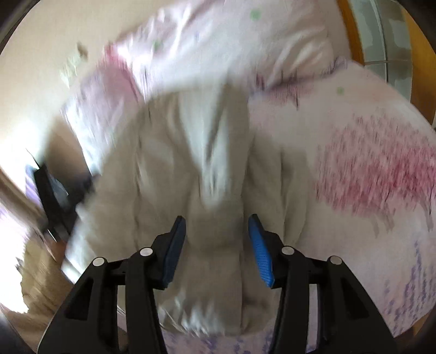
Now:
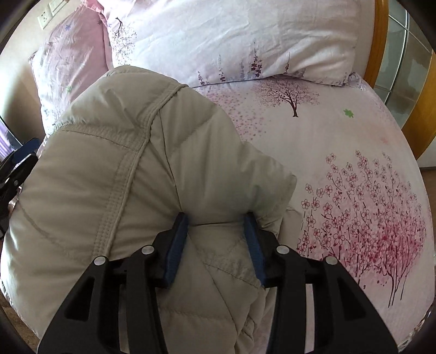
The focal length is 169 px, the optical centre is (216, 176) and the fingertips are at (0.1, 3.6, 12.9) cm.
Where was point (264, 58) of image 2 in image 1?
[262, 72]
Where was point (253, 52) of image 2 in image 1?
[253, 70]
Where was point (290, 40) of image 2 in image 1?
[275, 51]
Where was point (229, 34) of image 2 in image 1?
[231, 60]
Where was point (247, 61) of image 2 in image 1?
[252, 79]
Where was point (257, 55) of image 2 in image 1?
[257, 71]
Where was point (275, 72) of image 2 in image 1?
[274, 80]
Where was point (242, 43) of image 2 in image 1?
[243, 65]
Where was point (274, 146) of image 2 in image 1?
[287, 132]
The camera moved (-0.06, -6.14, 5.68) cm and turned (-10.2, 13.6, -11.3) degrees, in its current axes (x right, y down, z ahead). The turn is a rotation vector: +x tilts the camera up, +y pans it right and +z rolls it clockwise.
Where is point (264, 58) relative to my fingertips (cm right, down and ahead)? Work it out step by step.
In image 1: (262, 72)
Lens distortion: too large to triangulate
Depth by eye ~ 21.1 cm
Right of the camera ~ 7.5 cm
Down from the camera ~ -18.6 cm
Offset = (right, down, depth) - fingertips = (7.5, -18.6, 21.1) - (0.1, 3.6, 12.9) = (7.4, -22.2, 8.2) cm
If I closed now, would that point be between the fingertips? no
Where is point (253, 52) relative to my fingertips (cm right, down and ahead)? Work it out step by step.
In image 1: (253, 70)
Lens distortion: too large to triangulate
Depth by eye ~ 20.2 cm
Right of the camera ~ 5.6 cm
Down from the camera ~ -19.1 cm
Offset = (right, down, depth) - fingertips = (5.6, -19.1, 20.2) - (0.1, 3.6, 12.9) = (5.5, -22.7, 7.3) cm
If I closed now, would that point be between the fingertips? no
